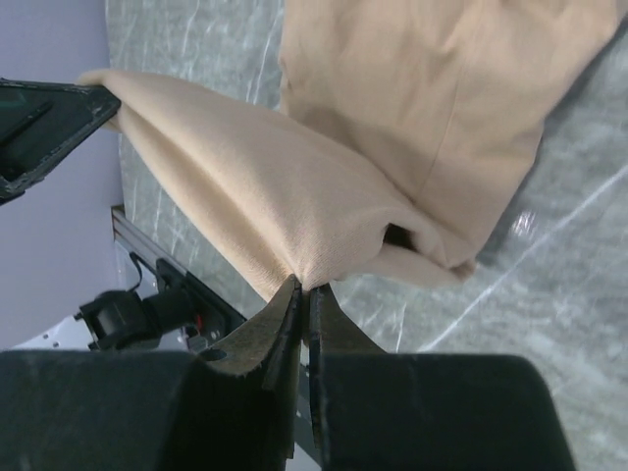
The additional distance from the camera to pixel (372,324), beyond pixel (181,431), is 32.6 centimeters.
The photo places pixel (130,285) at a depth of 80.7 centimeters.
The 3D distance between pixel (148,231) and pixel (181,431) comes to 69.6 centimeters.
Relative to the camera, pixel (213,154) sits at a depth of 17.7 centimeters.
